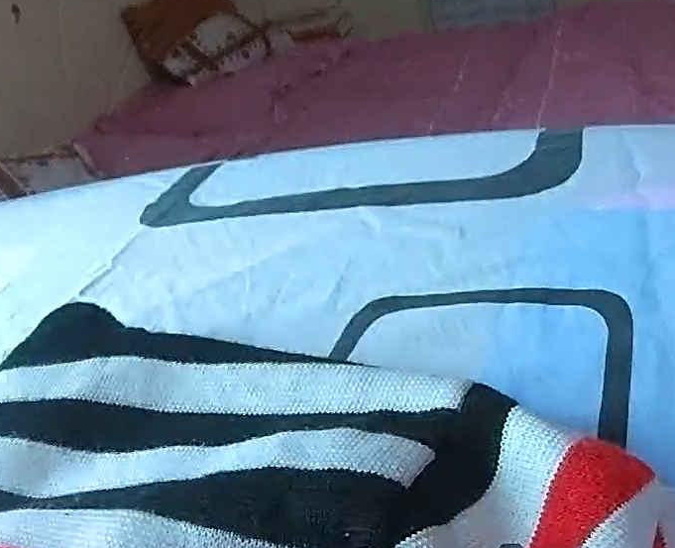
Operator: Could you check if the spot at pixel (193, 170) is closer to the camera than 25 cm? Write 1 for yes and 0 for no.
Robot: 0
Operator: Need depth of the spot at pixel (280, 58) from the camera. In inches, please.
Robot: 72.0
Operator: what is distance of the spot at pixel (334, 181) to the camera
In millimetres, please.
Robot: 403
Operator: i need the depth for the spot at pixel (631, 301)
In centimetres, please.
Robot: 25.0
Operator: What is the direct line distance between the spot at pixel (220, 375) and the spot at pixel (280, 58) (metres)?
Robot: 1.720
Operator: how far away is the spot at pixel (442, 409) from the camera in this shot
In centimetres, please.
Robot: 16.9
